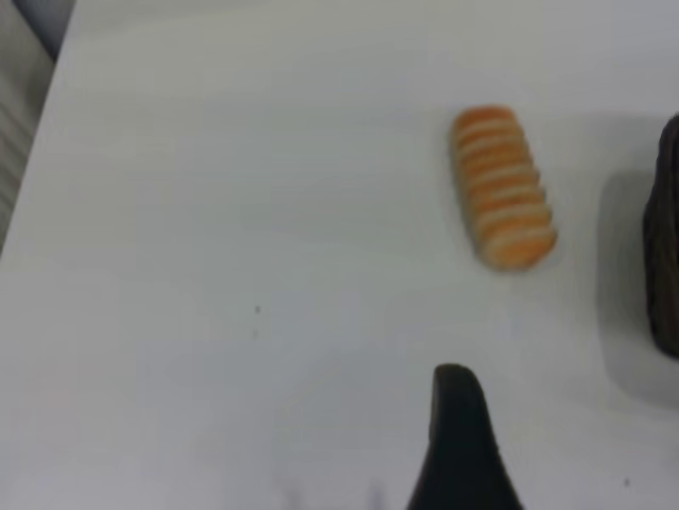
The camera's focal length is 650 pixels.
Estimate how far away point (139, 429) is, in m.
0.48
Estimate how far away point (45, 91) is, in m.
0.75
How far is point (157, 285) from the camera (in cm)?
52.3
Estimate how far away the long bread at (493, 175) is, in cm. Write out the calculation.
Physical size ~ 14.5 cm
Opposite edges: (471, 107), (525, 268)
Apparent size = sqrt((525 - 471)**2 + (268 - 107)**2) = 170 px
Depth = focal length * physical size / apparent size = 650 * 14.5 / 170 = 55.4 cm
